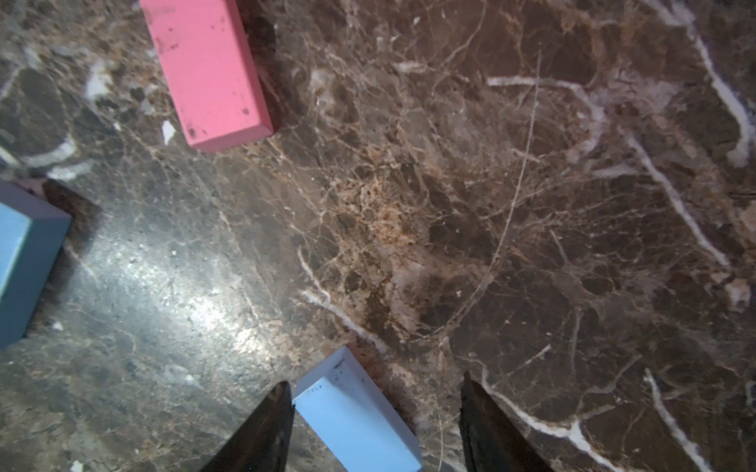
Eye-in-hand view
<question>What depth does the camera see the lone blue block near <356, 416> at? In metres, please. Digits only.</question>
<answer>0.115</answer>
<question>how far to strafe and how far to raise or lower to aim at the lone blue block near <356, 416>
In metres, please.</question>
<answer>0.008 to the left, 0.026 down</answer>
